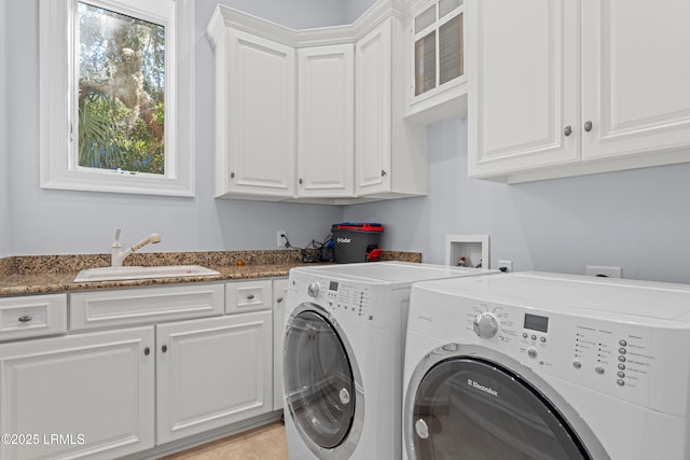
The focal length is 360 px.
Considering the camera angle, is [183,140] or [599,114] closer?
[599,114]

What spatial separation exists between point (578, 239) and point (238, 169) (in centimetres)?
187

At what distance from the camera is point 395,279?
1391 millimetres

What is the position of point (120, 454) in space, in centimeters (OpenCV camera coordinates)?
(-102, 101, 165)

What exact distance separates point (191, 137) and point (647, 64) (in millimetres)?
2361

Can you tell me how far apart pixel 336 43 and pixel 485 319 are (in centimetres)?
223

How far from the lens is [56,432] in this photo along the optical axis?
60.0 inches

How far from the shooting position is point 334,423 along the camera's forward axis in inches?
55.3

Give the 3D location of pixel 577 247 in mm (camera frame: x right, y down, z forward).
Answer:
(1003, 74, 1571)

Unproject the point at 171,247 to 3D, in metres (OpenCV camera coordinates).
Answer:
(-1.12, 0.11, 2.37)

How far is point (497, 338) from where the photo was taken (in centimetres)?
85

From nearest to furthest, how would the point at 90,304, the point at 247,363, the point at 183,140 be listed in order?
the point at 90,304
the point at 247,363
the point at 183,140

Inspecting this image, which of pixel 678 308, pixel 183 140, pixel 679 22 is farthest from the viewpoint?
pixel 183 140

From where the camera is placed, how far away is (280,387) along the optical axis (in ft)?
6.92

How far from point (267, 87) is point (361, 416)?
2.04m

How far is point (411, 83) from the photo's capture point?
218cm

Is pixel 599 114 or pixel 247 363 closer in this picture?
pixel 599 114

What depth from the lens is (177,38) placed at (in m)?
2.43

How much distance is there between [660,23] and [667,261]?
800 mm

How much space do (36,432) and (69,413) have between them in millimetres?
120

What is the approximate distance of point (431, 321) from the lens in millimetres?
1027

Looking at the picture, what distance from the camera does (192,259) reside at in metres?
2.42

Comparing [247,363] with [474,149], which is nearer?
[474,149]
